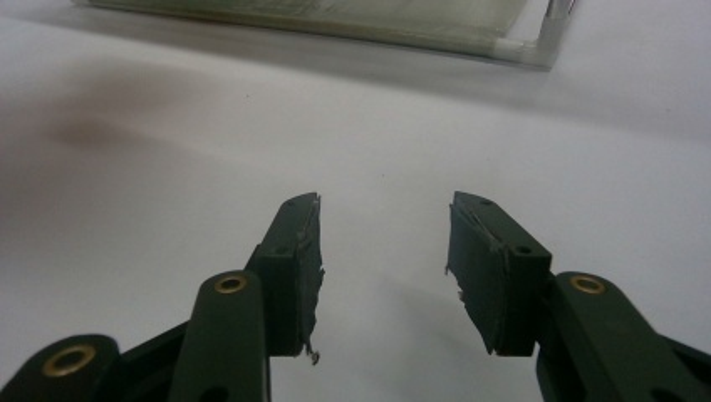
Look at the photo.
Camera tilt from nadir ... 38°
